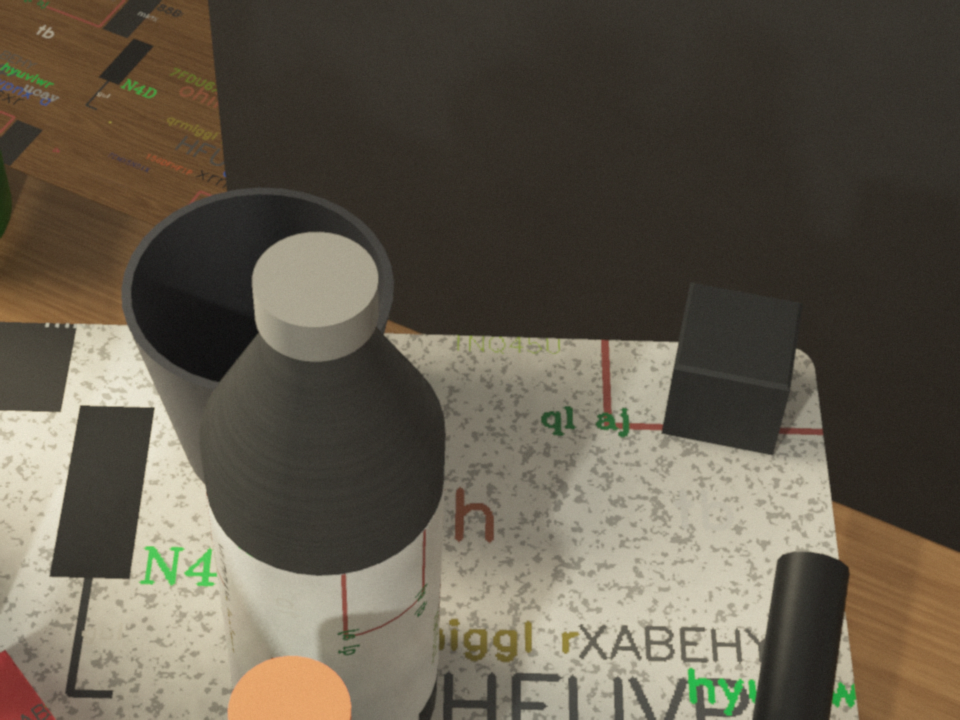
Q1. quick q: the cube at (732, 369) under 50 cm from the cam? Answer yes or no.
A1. no

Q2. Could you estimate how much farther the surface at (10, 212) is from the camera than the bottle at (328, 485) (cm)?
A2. ~25.8 cm

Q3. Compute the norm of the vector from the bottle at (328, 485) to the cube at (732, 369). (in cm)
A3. ~21.4 cm

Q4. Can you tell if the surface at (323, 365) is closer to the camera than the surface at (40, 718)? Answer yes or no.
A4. yes

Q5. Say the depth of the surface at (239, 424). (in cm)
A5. ~47.9 cm

